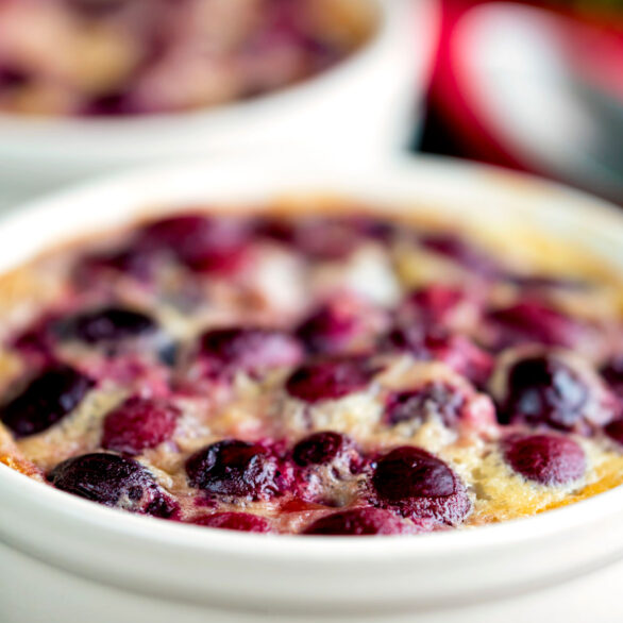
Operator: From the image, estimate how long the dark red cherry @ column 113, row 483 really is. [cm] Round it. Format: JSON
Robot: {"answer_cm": 2}
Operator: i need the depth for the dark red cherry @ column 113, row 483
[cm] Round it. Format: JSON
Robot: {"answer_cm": 29}
